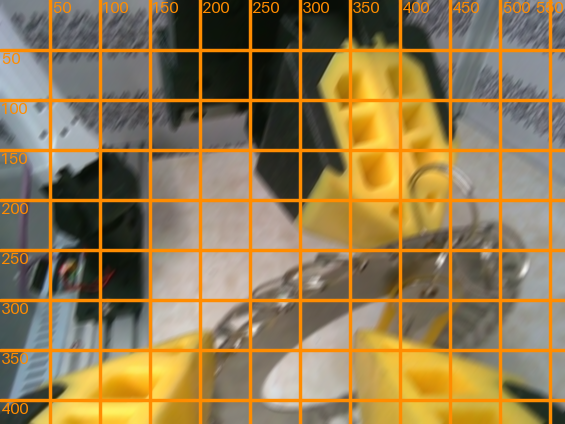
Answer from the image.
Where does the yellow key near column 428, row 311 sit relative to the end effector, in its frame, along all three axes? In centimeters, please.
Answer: right by 4.3, up by 0.1, forward by 1.2
